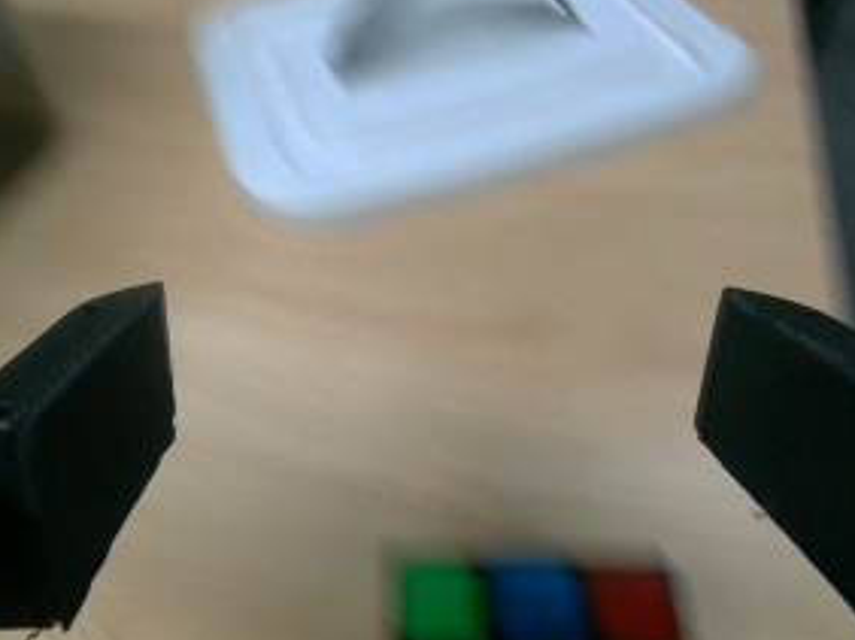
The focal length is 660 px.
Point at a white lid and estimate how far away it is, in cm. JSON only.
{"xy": [471, 65], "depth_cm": 32.2}
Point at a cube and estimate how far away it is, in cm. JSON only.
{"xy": [541, 602], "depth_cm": 12.6}
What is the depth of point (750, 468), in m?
0.085
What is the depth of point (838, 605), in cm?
17.0
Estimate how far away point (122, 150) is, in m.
0.307
